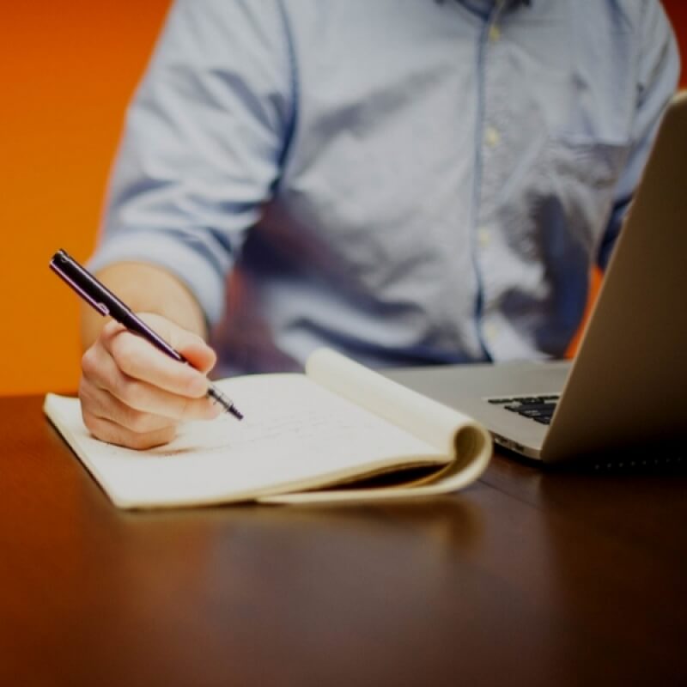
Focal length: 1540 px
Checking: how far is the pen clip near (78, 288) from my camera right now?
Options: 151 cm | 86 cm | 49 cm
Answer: 86 cm
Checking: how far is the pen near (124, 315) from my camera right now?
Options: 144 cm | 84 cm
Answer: 84 cm
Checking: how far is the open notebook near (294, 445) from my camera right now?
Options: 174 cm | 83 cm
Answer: 83 cm
